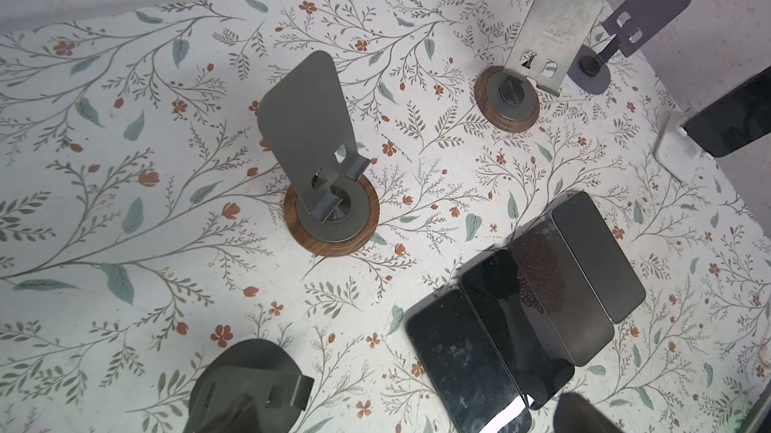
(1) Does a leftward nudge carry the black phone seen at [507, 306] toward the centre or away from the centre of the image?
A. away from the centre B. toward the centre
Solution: B.
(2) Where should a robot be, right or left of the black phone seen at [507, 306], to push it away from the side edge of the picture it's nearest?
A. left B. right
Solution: B.
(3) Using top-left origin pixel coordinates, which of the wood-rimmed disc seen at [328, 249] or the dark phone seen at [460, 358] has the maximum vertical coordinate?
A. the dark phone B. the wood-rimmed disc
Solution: A.
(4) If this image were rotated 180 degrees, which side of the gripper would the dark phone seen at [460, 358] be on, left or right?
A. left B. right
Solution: A.
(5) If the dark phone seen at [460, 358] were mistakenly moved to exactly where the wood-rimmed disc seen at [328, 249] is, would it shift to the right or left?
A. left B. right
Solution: A.
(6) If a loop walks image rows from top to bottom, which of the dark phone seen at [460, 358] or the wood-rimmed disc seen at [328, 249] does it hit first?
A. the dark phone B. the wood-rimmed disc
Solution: B.
